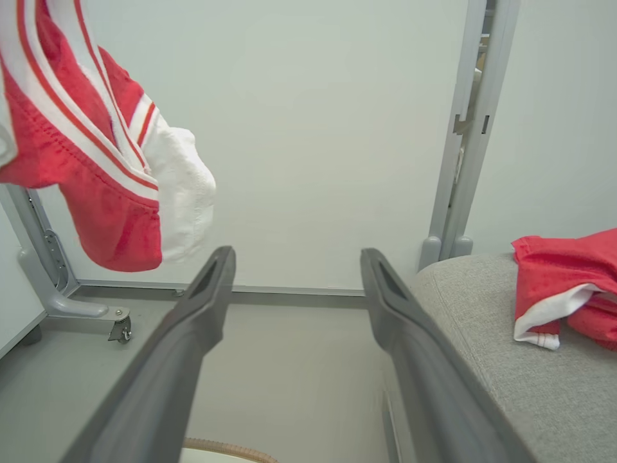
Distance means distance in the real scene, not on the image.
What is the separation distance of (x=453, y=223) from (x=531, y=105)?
0.267 metres

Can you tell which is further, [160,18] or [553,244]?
[160,18]

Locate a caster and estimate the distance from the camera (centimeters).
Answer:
[117,327], 75.0 centimeters

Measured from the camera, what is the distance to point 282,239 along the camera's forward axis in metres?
0.784

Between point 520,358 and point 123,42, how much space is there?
81.5 cm

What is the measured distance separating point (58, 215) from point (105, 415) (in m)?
0.976

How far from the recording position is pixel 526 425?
0.795 feet

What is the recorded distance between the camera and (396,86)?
63.3 cm

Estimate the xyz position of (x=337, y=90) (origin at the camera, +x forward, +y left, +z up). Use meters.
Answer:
(0.640, -0.056, 0.276)

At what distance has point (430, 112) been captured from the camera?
65.0 centimetres

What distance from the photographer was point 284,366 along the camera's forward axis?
0.710 metres

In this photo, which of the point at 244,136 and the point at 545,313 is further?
the point at 244,136

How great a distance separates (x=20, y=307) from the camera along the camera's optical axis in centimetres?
67.4

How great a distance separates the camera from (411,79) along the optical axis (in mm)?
627

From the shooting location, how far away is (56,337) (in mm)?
782

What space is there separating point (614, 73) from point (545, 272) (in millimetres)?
555

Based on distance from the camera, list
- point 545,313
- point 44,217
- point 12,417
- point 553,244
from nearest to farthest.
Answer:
point 545,313
point 553,244
point 12,417
point 44,217

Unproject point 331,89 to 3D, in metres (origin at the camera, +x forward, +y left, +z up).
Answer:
(0.640, -0.045, 0.280)
